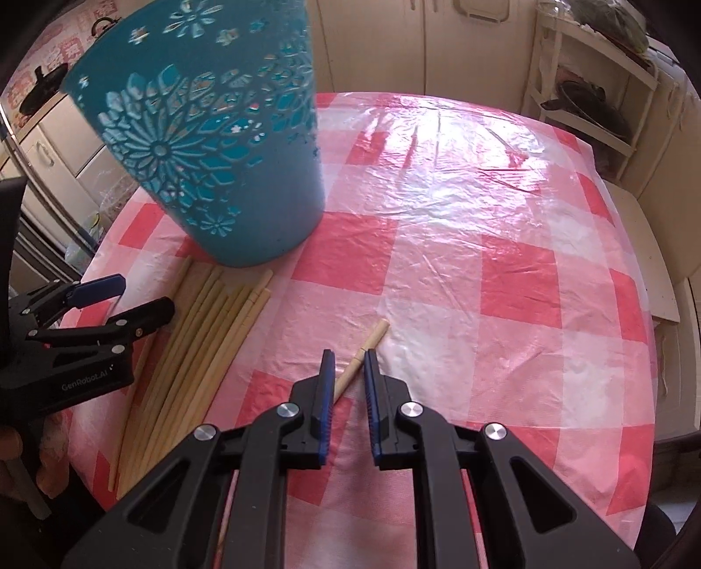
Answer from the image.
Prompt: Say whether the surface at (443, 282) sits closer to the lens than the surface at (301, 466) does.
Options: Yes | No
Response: No

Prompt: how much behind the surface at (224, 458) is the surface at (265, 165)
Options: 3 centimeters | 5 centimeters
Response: 5 centimeters

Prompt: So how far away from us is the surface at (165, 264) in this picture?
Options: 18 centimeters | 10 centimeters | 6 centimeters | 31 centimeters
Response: 18 centimeters

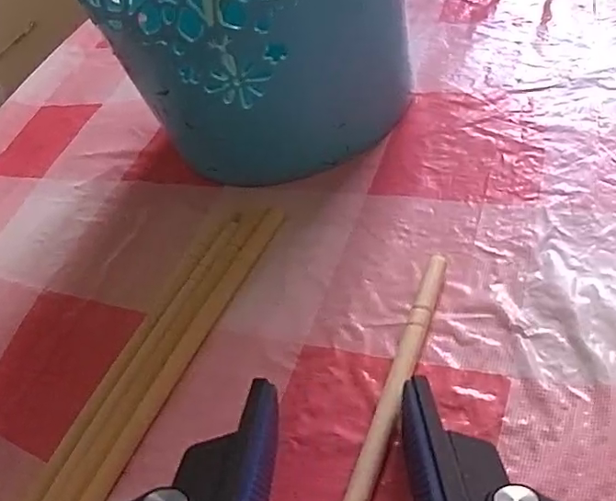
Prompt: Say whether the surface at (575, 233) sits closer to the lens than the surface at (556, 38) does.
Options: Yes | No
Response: Yes

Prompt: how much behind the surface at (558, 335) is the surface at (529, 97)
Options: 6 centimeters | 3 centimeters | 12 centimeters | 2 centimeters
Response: 6 centimeters

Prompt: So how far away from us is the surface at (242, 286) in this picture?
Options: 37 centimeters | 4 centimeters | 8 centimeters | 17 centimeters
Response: 17 centimeters

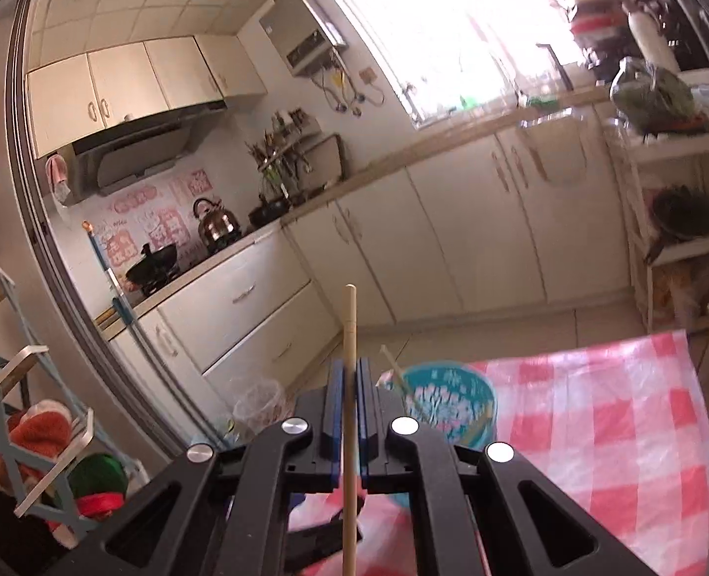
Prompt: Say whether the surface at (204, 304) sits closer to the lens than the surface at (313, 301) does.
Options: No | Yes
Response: Yes

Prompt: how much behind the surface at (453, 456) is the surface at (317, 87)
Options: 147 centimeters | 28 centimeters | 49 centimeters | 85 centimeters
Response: 147 centimeters

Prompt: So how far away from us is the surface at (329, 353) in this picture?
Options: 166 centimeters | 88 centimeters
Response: 166 centimeters

